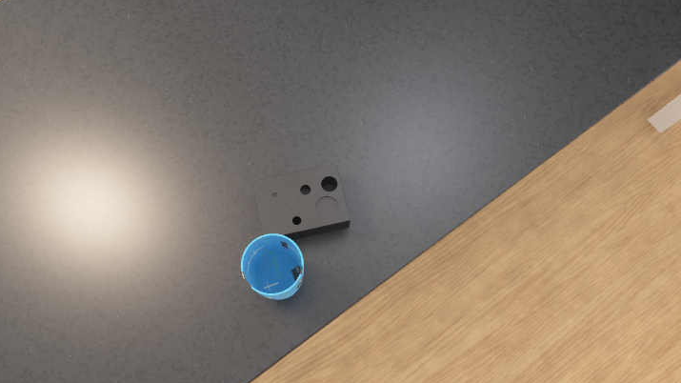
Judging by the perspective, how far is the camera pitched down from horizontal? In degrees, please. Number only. 71
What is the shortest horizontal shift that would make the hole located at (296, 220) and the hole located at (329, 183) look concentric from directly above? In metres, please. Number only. 0.08
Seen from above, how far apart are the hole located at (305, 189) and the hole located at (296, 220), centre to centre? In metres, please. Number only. 0.05
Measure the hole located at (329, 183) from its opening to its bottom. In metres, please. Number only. 0.04
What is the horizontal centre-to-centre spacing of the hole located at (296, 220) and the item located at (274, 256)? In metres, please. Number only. 0.09
